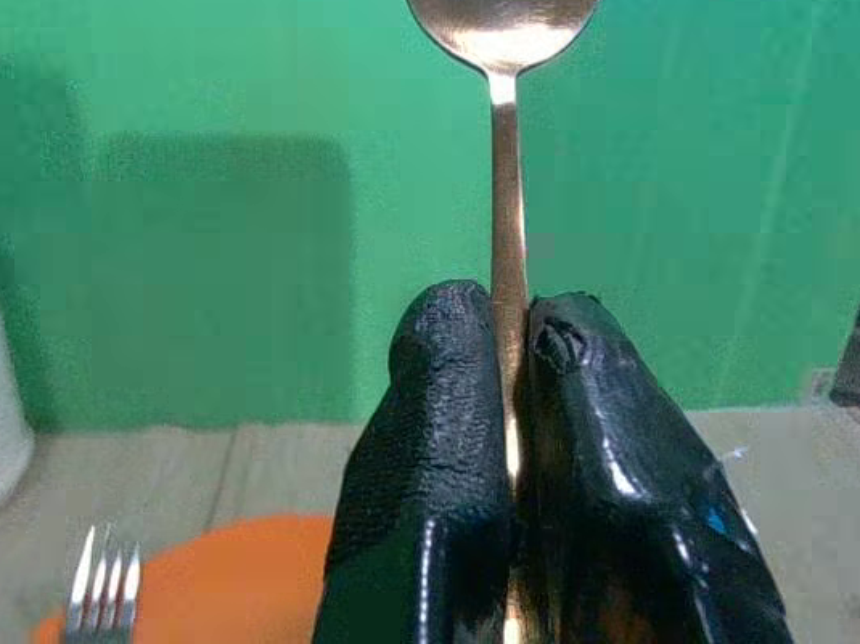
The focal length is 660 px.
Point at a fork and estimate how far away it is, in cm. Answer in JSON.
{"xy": [103, 591], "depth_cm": 26.3}
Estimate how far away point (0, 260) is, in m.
0.342
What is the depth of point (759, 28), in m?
0.354
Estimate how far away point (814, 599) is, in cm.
31.1
